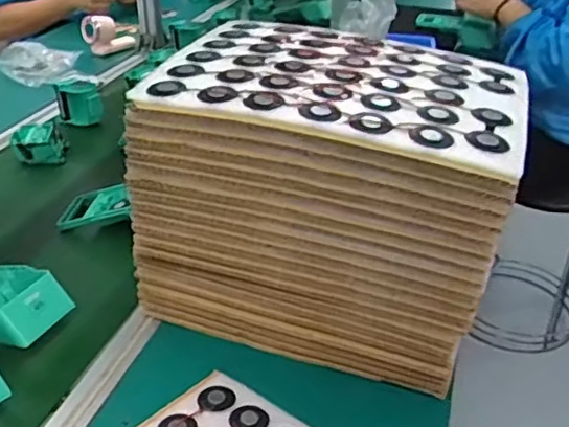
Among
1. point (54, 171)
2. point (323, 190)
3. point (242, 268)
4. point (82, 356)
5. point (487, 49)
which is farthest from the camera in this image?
point (487, 49)

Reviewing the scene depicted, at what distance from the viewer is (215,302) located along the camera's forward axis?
0.626 meters

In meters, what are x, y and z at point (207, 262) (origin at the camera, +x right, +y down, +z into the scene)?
(-0.073, 0.046, 0.596)

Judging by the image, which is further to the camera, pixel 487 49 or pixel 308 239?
pixel 487 49

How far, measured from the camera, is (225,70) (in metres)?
0.572

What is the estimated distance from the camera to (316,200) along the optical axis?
1.709 ft

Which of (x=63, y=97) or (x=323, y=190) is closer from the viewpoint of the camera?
(x=323, y=190)

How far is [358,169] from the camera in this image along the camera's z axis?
1.624 ft

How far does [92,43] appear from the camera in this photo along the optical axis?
1409 mm

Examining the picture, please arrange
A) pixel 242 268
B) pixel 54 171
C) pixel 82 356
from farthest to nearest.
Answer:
pixel 54 171, pixel 82 356, pixel 242 268

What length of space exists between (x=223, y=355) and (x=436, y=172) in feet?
0.973

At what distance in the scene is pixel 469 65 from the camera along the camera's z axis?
62.2 cm

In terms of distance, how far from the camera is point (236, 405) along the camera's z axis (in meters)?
0.557

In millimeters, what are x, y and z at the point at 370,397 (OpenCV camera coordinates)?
(84, 178, 612)

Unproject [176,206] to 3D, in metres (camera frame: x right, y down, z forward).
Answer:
(-0.097, -0.006, 0.568)

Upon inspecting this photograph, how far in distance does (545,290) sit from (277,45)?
56.44 inches

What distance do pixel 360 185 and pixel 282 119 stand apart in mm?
80

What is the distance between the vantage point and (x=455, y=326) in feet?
1.750

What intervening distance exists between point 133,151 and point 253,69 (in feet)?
0.419

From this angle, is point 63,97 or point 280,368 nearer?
point 280,368

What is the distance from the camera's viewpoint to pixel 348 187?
0.506 meters

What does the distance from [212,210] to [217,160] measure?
5.0 cm

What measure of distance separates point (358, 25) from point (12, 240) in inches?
26.16
